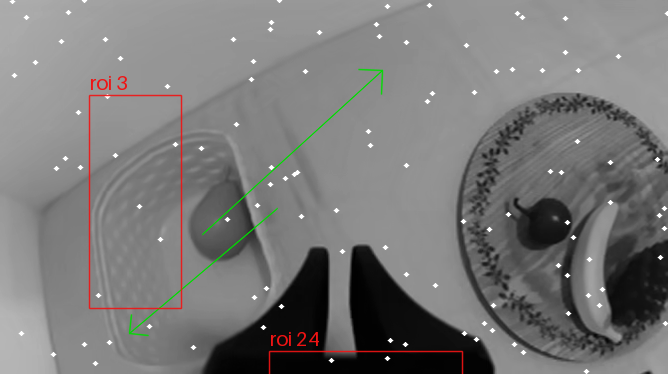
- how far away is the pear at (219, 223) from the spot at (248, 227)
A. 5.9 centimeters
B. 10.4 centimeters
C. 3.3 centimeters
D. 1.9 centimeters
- C
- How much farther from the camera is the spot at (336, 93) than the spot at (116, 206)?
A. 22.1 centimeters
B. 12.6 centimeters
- B
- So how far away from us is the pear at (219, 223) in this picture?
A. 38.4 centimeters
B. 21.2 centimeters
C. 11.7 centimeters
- A
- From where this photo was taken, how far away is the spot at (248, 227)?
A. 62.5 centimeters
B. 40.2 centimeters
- B
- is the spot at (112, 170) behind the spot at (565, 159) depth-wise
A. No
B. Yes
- B
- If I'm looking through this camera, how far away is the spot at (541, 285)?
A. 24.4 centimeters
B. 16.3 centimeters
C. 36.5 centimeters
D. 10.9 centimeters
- C
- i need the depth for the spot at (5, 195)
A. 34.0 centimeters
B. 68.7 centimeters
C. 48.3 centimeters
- C
